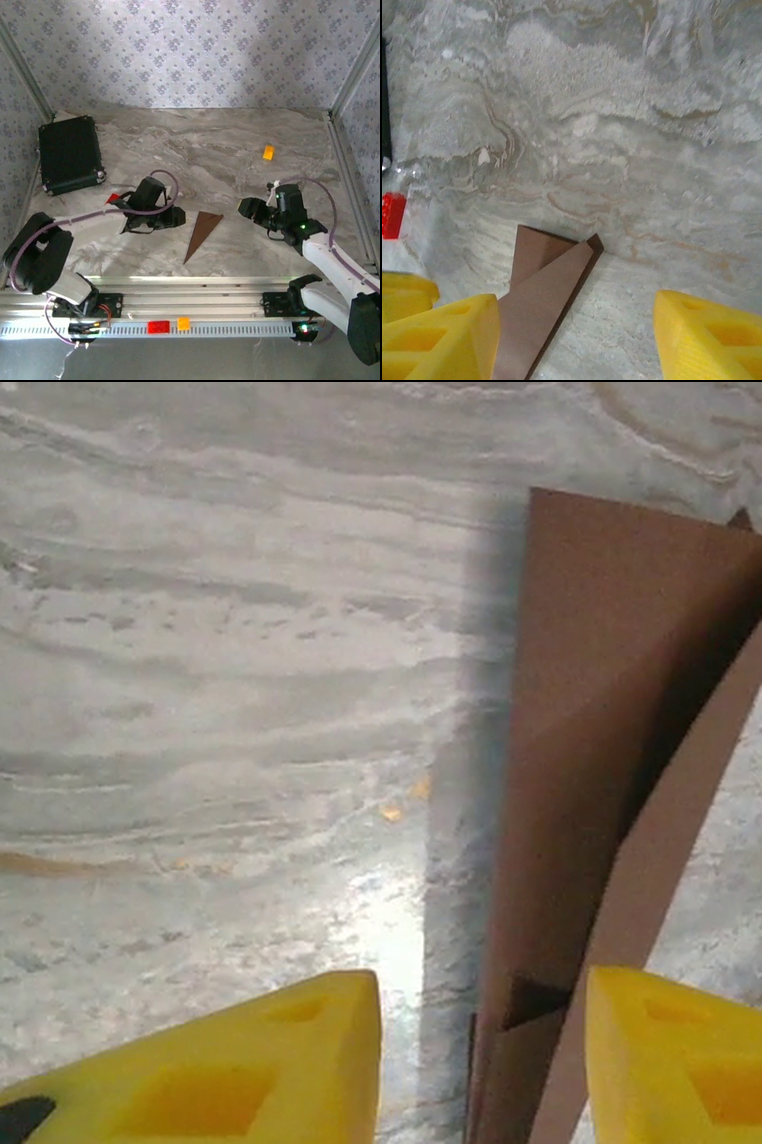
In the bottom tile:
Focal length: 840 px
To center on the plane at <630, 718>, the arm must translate right.
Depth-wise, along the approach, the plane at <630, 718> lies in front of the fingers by 3 in.
